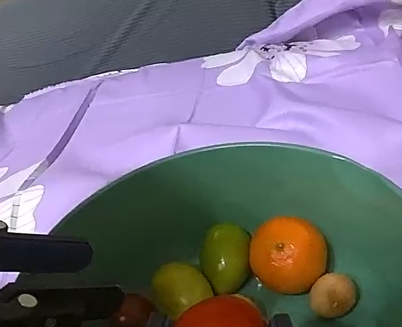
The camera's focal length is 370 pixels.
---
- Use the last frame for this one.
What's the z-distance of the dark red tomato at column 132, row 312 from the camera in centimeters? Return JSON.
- {"value_cm": 20.2}
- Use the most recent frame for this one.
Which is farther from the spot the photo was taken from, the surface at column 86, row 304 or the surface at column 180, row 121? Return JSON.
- {"value": "surface at column 180, row 121"}
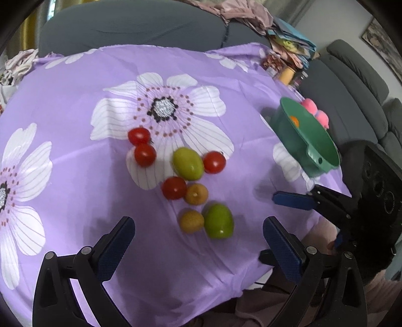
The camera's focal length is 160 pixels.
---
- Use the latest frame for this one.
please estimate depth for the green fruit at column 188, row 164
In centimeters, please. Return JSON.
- {"value_cm": 17.8}
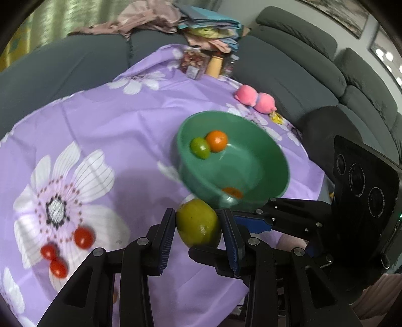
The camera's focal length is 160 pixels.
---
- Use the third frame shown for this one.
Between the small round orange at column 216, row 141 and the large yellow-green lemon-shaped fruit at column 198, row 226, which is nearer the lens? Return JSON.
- {"value": "large yellow-green lemon-shaped fruit"}
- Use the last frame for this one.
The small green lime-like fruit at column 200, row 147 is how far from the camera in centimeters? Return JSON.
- {"value_cm": 29.4}
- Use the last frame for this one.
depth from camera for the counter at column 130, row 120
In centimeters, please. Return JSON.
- {"value_cm": 30.1}
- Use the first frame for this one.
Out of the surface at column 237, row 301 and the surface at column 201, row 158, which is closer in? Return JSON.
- {"value": "surface at column 237, row 301"}
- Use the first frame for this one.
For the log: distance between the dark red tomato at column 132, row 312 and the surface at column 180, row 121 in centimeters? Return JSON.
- {"value_cm": 24.2}
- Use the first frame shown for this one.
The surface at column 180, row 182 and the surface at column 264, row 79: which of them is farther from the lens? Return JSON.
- {"value": "surface at column 264, row 79"}
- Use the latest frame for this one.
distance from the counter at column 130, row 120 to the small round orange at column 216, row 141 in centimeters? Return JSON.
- {"value_cm": 19.1}
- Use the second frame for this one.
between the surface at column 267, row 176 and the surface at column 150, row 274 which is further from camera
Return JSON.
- {"value": "surface at column 267, row 176"}
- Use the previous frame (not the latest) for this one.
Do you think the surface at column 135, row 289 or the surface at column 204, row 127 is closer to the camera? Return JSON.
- {"value": "surface at column 135, row 289"}
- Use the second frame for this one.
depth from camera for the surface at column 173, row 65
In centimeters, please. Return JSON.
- {"value_cm": 31.8}
